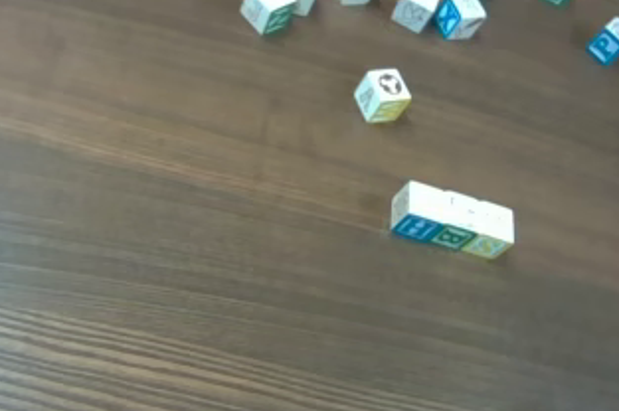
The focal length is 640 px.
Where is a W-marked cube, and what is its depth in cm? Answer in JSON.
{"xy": [382, 93], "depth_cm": 51.0}
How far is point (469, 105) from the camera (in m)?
0.575
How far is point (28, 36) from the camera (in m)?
0.474
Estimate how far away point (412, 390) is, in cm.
44.3
